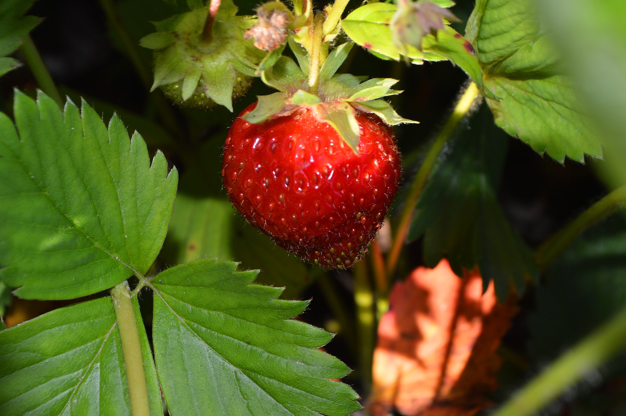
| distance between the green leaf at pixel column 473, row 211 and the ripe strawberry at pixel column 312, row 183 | 6.1 cm |
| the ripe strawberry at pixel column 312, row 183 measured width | 2.6 cm |
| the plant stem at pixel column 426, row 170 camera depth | 16.1 cm |
